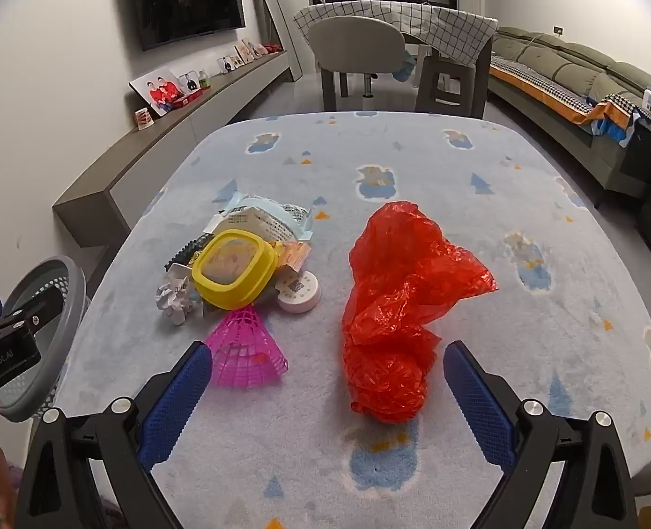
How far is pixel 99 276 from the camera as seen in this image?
854mm

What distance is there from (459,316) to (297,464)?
0.17m

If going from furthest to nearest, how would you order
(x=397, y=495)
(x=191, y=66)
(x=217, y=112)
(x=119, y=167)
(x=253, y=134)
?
(x=191, y=66) → (x=217, y=112) → (x=119, y=167) → (x=253, y=134) → (x=397, y=495)

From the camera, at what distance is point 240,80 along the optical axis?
1.39 m

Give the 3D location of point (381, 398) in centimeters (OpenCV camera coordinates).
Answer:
(3.3, 7.8, 15.2)

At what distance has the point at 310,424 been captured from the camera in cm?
17.5

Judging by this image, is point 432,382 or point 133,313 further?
point 133,313

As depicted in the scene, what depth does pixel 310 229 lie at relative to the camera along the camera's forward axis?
28.9 cm

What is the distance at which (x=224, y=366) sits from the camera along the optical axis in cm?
20.4

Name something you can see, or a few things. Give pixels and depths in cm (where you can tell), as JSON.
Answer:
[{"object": "white round disc", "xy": [300, 296], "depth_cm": 23.6}, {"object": "crumpled red plastic bag", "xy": [397, 307], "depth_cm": 15.6}, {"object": "sofa", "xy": [583, 88]}, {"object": "blue patterned table cover", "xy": [420, 149], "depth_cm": 41.9}, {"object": "pink shuttlecock skirt", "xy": [246, 350], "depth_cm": 18.5}, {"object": "yellow lid", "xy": [232, 268], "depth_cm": 22.7}]

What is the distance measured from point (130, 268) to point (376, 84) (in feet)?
9.41

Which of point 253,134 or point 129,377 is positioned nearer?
point 129,377

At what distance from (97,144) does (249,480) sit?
1.21 metres

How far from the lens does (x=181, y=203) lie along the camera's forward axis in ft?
1.21

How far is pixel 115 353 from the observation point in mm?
215

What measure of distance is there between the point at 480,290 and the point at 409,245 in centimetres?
5.3

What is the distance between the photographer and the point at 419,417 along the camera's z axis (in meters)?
0.17

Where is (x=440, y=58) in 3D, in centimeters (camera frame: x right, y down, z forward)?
(61.9, -113.2, 118.1)
